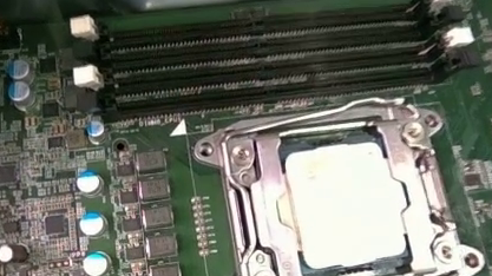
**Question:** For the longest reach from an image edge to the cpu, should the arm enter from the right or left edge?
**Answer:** Left

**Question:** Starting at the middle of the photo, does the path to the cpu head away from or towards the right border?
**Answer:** Towards

